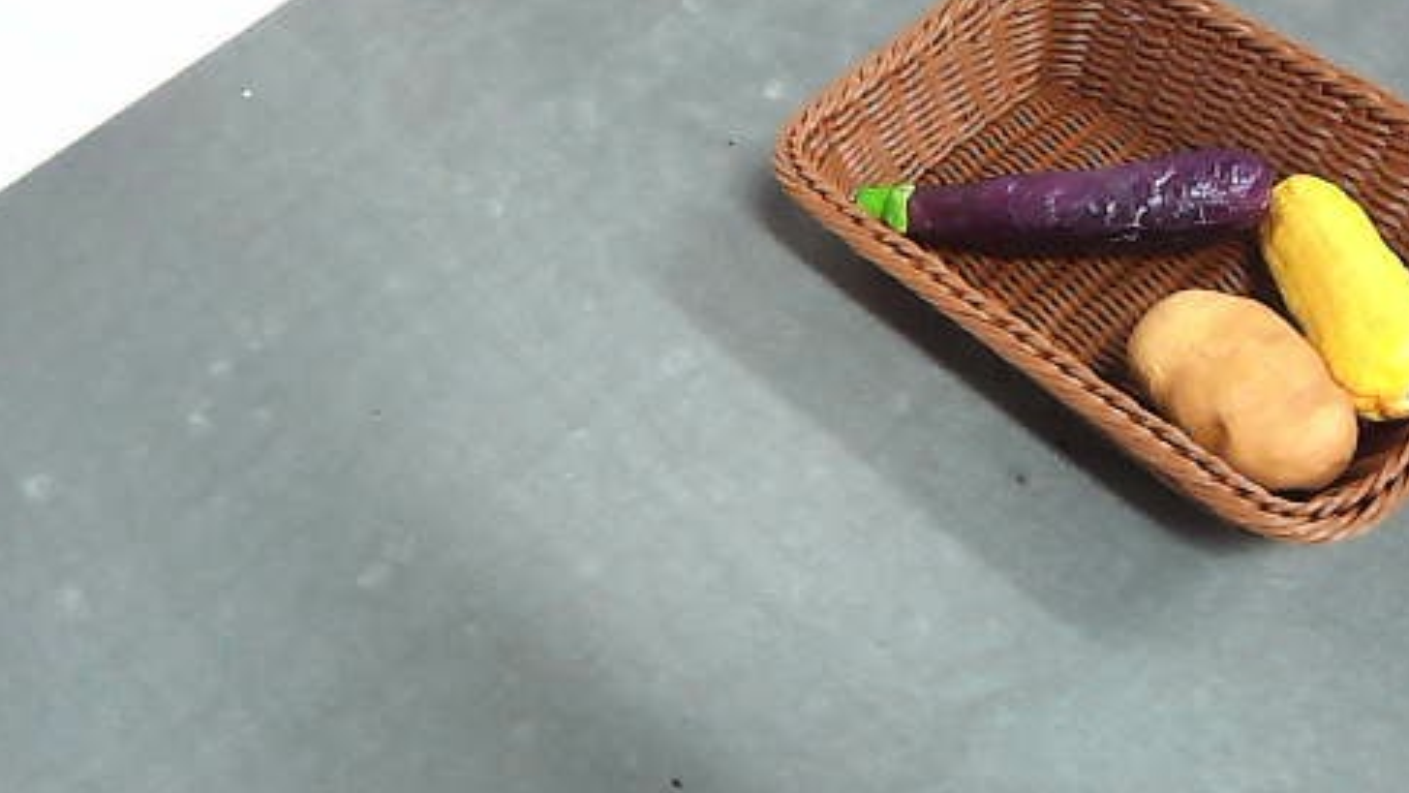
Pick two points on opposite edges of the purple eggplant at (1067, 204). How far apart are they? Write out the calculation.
Physical span ≈ 3.0 cm
Endpoints: (1064, 173), (1073, 248)
Span in pixels = sqrt((1073 - 1064)^2 + (248 - 173)^2) = 76 px
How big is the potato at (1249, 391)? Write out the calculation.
Physical span ≈ 9.1 cm
Endpoints: (1159, 301), (1334, 475)
Span in pixels = sqrt((1334 - 1159)^2 + (475 - 301)^2) = 247 px
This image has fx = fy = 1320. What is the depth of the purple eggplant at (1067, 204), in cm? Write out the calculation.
Depth = focal length * physical span / span in pixels = 1320 * 3.0 / 76 = 52.1 cm
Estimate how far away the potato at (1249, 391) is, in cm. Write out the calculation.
Depth = focal length * physical span / span in pixels = 1320 * 9.1 / 247 = 48.6 cm
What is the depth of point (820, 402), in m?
0.58
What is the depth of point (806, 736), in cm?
50.7
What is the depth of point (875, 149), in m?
0.60
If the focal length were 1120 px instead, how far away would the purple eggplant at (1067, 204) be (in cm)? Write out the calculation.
Depth = focal length * physical span / span in pixels = 1120 * 3.0 / 76 = 44.2 cm
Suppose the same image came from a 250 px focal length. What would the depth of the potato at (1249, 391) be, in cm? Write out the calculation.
Depth = focal length * physical span / span in pixels = 250 * 9.1 / 247 = 9.2 cm
